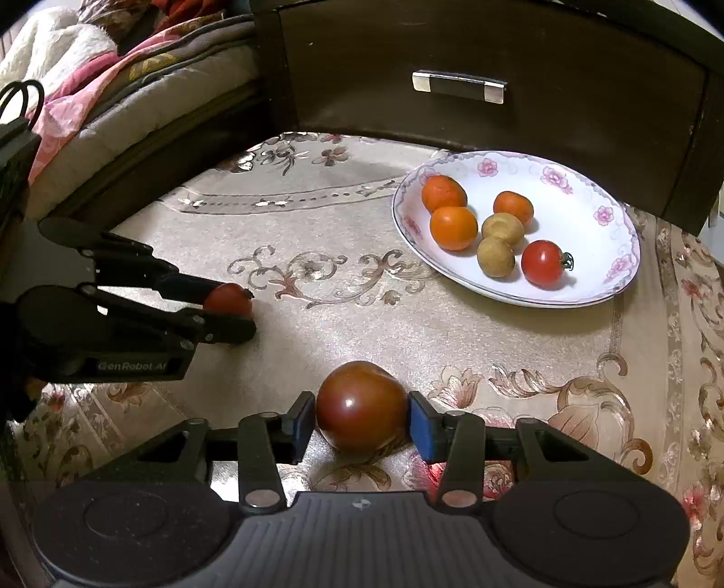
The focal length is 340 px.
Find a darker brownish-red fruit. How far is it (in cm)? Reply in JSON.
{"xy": [360, 400], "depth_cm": 11.8}
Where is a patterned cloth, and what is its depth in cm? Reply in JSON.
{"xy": [292, 219], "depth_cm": 28.1}
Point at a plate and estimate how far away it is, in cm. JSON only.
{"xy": [577, 215], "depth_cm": 22.4}
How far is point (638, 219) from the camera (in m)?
0.222
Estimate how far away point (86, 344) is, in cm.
9.6
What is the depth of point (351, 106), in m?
0.338
